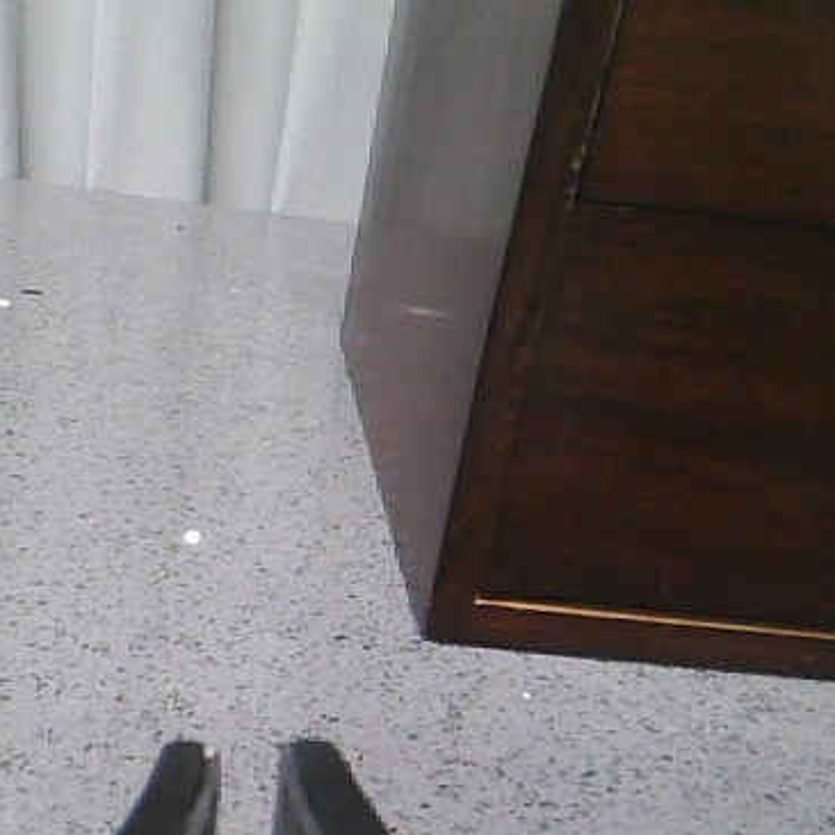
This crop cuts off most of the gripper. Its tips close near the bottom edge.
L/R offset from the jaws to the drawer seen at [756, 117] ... right by 4 in
